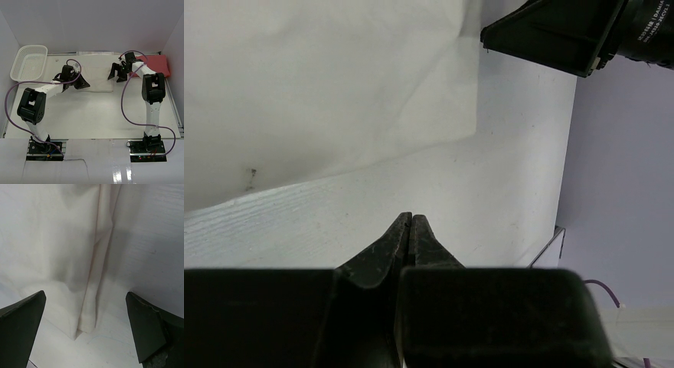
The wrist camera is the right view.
(1) How much left-right adjustment before the fingers are lined up with the black lens at (649, 32)? Use cm.
Solution: 17.6 centimetres to the right
(2) How deep is the black lens at (649, 32) relative to the fingertips, in the gripper's pointing direction? Use cm.
Solution: 15.5 centimetres
